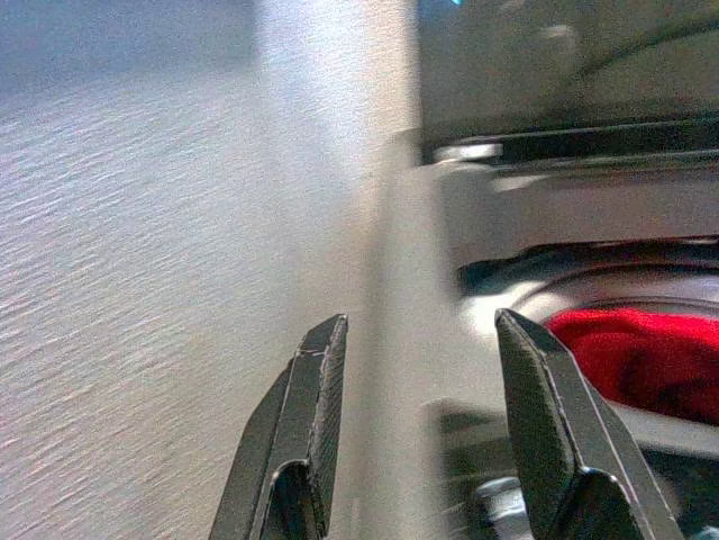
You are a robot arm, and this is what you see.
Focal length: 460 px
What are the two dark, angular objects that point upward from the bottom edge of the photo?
They are the fingers of the gripper.
how far away is the surface at 563,452 from the camera in this shot
Measure in centimeters. No need to be exact.
About 7 cm
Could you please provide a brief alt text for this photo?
Gripper fingers near a pale surface and red cloth
Judge whether the surface at 330,484 lies more than 5 cm away from the camera. True or false?
True
Identify the one closer to the camera: the red cloth at 640,361 or the surface at 279,450.
The surface at 279,450
From where the camera is, is the surface at 493,143 the more distant one compared to the surface at 291,447? True or false?
True
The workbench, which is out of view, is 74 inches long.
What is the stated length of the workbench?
The workbench is stated to be 74 inches long.
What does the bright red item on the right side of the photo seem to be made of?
It seems to be made of soft fabric.
